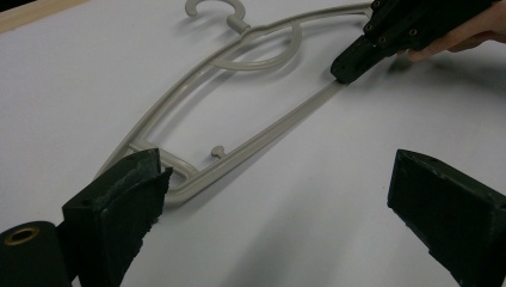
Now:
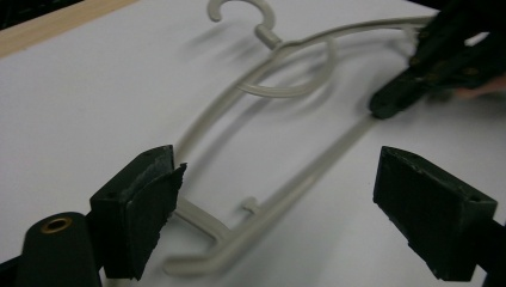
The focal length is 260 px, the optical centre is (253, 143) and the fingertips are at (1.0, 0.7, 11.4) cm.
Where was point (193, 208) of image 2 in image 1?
[167, 154]
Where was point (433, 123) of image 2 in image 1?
[394, 90]
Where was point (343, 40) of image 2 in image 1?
[308, 24]
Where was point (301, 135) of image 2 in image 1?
[267, 99]
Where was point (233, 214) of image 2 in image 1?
[203, 159]
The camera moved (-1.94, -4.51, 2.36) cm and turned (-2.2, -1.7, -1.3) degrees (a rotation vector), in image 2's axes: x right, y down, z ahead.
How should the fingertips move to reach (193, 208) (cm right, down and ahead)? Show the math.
Match in image 1: (167, 154)
Lens distortion: small
Without the rotation = (167, 154) rotated by (2.2, 1.7, 1.3) degrees = (175, 142)
Parallax in y = 142 - 208 = -66 px
Pixels from centre = 142 - 143 = -1 px
Depth = (focal length · move down - pixels from centre · move ahead) / parallax = (260 · (-4.51) - (-1) · 2.36) / (-66) = (-1172.6 - (-2.36)) / (-66) = -1170.24 / (-66) = 17.7 cm
Right of the camera = (x - centre x) · depth / focal length = (193 - 253) · 17.7 / 260 = -4.1 cm
Down from the camera = (y - centre y) · depth / focal length = (208 - 143) · 17.7 / 260 = 4.4 cm
Offset = (right, down, depth) - fingertips = (-4.1, 4.4, 17.7) - (1.0, 0.7, 11.4) = (-5.1, 3.7, 6.3) cm
Between the fingers? no
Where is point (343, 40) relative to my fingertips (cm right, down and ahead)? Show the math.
Match in image 1: (308, 24)
Lens distortion: small
Without the rotation = (308, 24) rotated by (2.2, 1.7, 1.3) degrees = (320, 12)
Parallax in y = 12 - 40 = -28 px
Pixels from centre = 12 - 143 = -131 px
Depth = (focal length · move down - pixels from centre · move ahead) / parallax = (260 · (-4.51) - (-131) · 2.36) / (-28) = (-1172.6 - (-309.16)) / (-28) = -863.44 / (-28) = 30.8 cm
Right of the camera ≈ 10.7 cm
Down from the camera ≈ -12.4 cm
Offset = (right, down, depth) - fingertips = (10.7, -12.4, 30.8) - (1.0, 0.7, 11.4) = (9.7, -13.1, 19.4) cm
Between the fingers? no
